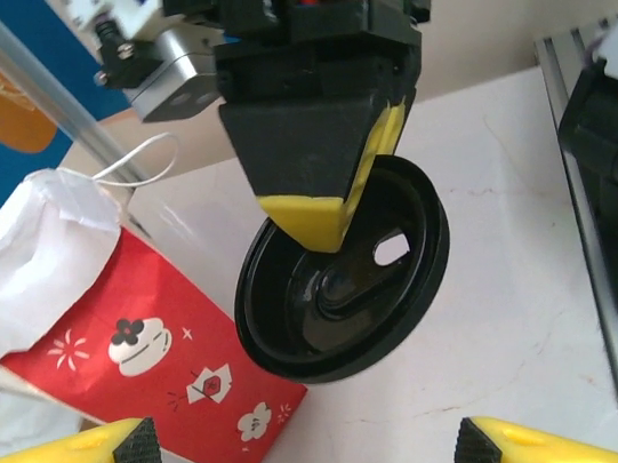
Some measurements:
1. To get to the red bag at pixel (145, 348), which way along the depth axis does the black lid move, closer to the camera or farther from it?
Farther.
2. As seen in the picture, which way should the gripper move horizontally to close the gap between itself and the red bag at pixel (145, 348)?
Left.
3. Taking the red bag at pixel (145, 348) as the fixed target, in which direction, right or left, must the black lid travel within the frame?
Left.
